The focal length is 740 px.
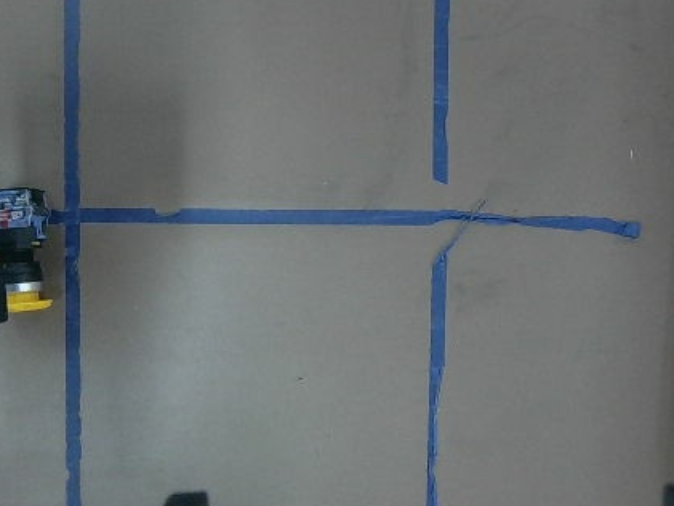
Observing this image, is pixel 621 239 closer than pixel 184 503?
No

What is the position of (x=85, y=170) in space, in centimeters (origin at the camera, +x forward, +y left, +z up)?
(48.9, 16.2, 5.4)

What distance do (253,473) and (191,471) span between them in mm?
41

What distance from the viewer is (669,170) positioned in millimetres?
480

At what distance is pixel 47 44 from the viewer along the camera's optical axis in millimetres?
484

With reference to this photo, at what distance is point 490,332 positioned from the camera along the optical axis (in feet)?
1.607

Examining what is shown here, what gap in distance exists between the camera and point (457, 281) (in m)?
0.488

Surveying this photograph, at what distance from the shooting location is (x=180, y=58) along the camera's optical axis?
1.582ft

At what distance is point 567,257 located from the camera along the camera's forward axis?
485 millimetres

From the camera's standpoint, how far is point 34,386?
49.9 centimetres

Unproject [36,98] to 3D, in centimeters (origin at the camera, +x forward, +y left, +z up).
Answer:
(48.6, 19.3, 10.0)

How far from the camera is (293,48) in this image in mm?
480

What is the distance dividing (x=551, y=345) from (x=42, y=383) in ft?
1.103

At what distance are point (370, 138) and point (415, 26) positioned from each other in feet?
0.256

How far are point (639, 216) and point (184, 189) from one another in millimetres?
299

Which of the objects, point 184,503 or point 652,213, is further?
point 652,213

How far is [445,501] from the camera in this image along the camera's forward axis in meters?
0.498

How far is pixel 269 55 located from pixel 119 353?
0.218 meters

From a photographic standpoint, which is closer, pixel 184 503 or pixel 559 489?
pixel 184 503

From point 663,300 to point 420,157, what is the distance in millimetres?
188

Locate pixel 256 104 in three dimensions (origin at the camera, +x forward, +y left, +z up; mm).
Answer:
(483, 52, 96)
